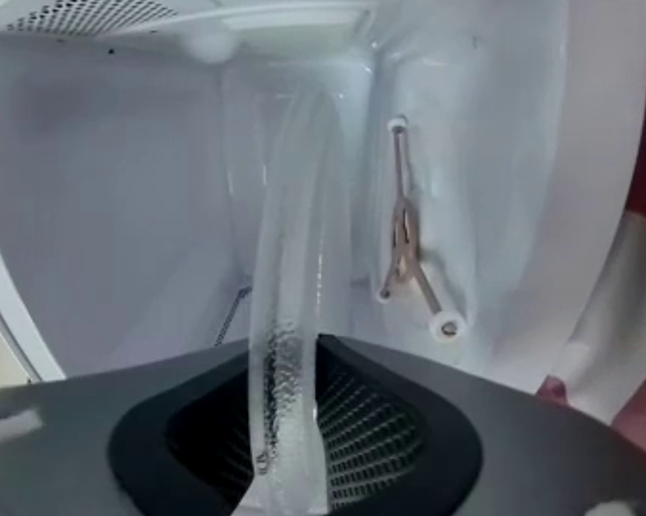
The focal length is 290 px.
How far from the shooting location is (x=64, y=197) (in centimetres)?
10.0

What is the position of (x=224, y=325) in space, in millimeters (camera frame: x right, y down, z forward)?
(-116, 83, 334)

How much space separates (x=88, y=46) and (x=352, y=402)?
18.8cm

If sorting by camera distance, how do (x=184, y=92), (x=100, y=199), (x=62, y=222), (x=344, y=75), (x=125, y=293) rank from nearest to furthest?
(x=62, y=222)
(x=100, y=199)
(x=125, y=293)
(x=184, y=92)
(x=344, y=75)

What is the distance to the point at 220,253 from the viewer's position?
0.34 metres

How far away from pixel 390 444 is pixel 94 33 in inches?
7.23

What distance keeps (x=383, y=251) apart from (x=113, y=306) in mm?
219

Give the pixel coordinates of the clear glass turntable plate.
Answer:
(289, 220)

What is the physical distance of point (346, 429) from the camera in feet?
0.31

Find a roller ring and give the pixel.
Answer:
(409, 249)

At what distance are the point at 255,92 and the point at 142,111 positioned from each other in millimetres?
155

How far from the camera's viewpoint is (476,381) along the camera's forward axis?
0.08 m

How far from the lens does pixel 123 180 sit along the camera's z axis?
148mm

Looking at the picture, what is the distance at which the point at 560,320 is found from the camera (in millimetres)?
80

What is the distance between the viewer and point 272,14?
0.09m

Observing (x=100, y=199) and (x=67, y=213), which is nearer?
(x=67, y=213)

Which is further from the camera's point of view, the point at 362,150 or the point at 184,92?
the point at 362,150

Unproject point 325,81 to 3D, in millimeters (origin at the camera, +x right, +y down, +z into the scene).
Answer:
(4, -186, 268)

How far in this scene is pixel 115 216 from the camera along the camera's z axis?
14.4 cm
